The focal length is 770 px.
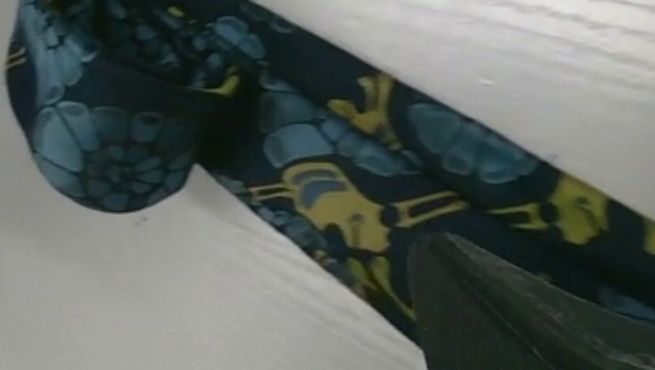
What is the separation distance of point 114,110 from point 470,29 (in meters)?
0.095

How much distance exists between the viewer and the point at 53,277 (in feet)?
0.905

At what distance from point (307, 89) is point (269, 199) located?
0.034m

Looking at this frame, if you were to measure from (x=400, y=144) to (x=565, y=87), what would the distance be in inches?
1.69

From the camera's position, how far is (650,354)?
0.300 feet

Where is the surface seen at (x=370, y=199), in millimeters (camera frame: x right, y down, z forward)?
(11, 4, 209)

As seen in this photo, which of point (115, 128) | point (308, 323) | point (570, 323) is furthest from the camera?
point (308, 323)

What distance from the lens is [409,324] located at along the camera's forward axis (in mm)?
206

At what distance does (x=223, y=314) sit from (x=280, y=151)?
60mm

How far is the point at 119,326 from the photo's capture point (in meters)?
0.264

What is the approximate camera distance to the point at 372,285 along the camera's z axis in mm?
210

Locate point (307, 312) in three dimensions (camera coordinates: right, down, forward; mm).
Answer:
(-7, 38, 232)

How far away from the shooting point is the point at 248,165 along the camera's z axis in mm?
226

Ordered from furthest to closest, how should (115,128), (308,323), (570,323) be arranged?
(308,323), (115,128), (570,323)

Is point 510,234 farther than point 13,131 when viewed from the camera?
No

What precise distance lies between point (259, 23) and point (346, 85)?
0.034 metres

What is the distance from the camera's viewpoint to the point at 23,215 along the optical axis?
0.920 feet

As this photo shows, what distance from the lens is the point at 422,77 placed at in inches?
8.34

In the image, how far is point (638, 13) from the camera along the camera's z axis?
0.189 meters

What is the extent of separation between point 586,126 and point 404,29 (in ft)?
0.173

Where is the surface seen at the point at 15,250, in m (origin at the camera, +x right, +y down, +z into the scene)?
(-0.121, 0.026, 0.284)

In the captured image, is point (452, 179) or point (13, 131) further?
point (13, 131)

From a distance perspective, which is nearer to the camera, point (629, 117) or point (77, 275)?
point (629, 117)
